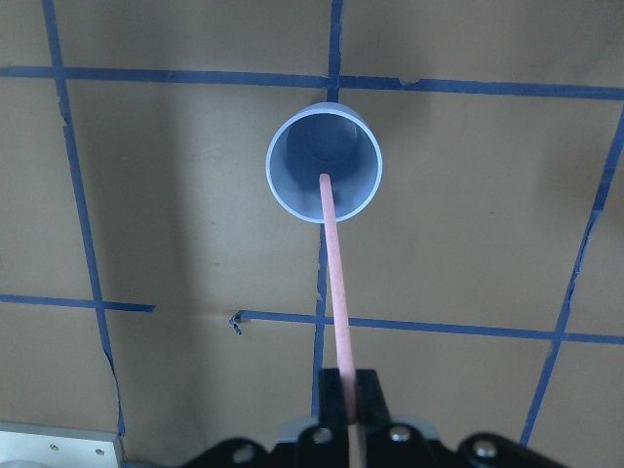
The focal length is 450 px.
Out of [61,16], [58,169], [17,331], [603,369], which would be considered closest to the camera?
[61,16]

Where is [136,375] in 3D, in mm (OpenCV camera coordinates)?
(-207, 165, 527)

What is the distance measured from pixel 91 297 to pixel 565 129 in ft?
1.607

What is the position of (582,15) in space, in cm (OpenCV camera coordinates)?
(20.7, -16.9, 34.7)

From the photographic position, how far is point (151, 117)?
405 mm

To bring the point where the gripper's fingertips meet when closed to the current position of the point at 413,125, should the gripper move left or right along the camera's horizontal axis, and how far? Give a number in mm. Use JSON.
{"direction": "right", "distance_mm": 74}

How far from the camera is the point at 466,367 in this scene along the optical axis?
0.487m

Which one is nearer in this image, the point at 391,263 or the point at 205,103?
the point at 205,103

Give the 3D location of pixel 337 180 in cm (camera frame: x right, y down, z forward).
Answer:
(2.0, -4.4, 37.3)

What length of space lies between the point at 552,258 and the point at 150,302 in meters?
0.408

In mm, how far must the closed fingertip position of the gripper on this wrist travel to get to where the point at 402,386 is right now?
371

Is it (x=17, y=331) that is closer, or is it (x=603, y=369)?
(x=603, y=369)

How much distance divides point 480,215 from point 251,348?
0.906 ft

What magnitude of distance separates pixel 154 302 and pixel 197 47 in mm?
263

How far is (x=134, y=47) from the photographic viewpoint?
38.2cm

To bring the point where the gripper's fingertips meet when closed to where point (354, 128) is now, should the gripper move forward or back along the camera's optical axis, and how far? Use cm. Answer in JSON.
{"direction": "forward", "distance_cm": 22.8}

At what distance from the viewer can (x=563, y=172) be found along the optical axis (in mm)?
396

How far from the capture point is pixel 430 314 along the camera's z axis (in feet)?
1.523

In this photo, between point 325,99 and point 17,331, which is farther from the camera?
point 17,331

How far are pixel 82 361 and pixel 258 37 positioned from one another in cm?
41.1

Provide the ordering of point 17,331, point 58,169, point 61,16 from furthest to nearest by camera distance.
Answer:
1. point 17,331
2. point 58,169
3. point 61,16

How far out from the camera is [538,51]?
359 millimetres

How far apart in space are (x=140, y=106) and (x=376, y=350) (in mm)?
336

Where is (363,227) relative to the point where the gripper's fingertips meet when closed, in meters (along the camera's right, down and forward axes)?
(0.035, -0.064, 0.272)

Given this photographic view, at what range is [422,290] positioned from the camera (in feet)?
1.487

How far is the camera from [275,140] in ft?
0.972

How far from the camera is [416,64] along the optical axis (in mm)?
371
